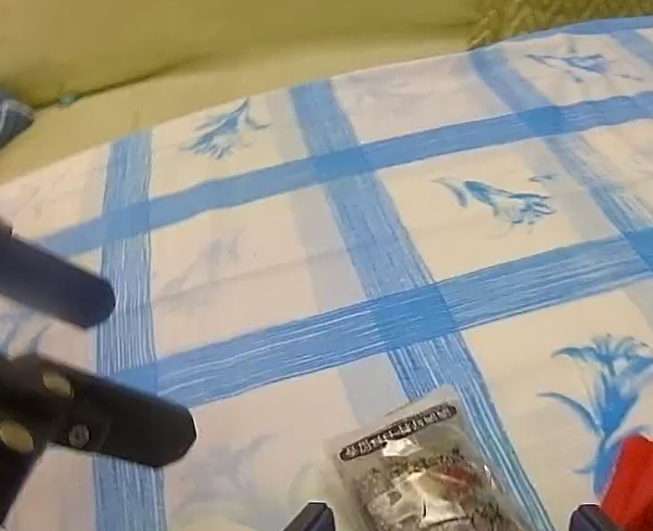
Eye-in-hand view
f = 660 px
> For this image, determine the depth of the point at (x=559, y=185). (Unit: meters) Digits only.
0.299
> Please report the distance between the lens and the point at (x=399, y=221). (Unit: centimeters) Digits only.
29.5
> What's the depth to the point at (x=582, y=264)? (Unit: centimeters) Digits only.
25.6
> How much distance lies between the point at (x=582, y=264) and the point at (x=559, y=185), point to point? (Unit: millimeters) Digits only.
57
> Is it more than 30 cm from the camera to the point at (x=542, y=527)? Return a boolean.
False
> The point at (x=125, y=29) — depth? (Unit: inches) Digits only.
51.4
